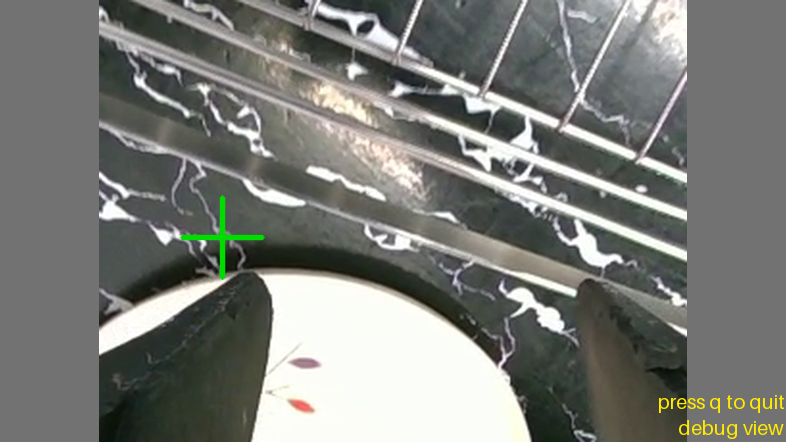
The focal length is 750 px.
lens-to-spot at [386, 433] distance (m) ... 0.32
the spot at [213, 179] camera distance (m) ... 0.28
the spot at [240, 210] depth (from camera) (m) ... 0.28
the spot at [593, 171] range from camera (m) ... 0.28
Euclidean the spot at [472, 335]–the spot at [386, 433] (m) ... 0.06
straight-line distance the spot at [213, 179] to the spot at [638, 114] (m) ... 0.16
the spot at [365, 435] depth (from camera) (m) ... 0.32
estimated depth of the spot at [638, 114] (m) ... 0.27
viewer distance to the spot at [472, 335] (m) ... 0.31
